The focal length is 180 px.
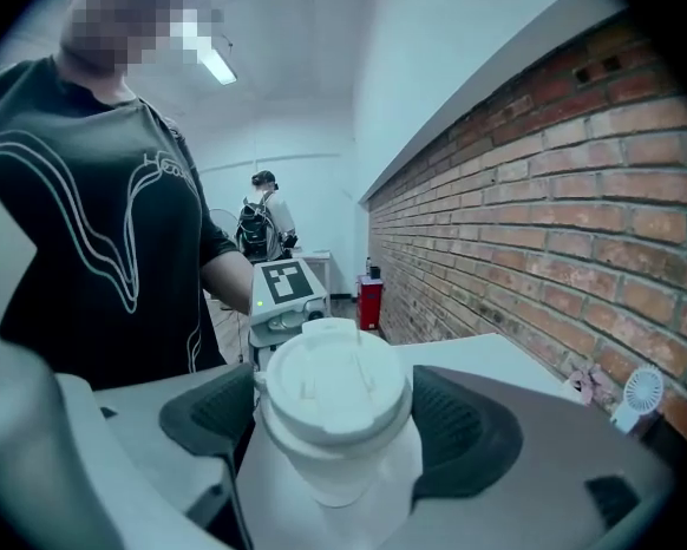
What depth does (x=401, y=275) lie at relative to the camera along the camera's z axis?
123.1cm

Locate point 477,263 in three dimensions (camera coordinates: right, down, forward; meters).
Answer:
(0.453, -0.038, 0.529)

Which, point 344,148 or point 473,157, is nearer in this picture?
point 473,157

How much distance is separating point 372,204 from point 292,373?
2183 mm

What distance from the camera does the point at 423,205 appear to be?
88.8 centimetres

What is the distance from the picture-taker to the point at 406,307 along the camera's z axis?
113.9 cm

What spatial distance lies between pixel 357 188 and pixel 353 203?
231 mm

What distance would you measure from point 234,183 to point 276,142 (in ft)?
2.78

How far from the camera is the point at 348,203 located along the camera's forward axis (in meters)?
2.31

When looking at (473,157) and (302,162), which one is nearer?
(473,157)

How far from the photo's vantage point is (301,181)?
7.314ft

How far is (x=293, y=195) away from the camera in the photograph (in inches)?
89.17

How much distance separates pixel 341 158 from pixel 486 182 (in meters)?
2.21

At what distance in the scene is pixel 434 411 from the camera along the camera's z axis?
5.9 cm

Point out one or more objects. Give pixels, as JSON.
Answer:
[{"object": "lid", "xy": [334, 387]}]

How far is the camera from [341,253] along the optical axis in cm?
245.1

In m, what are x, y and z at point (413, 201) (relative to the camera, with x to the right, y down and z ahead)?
(0.424, -0.441, 0.995)
